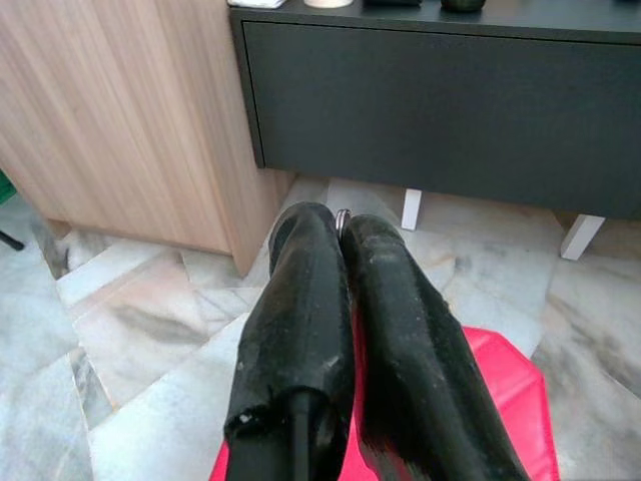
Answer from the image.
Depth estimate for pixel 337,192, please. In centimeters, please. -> about 120.1 centimeters
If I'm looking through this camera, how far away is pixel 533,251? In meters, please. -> about 1.013 meters
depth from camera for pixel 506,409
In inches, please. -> about 13.1 inches
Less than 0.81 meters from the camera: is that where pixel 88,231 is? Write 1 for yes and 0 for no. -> 0
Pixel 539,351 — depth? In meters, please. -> about 0.832 meters
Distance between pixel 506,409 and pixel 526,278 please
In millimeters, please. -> about 709 millimeters
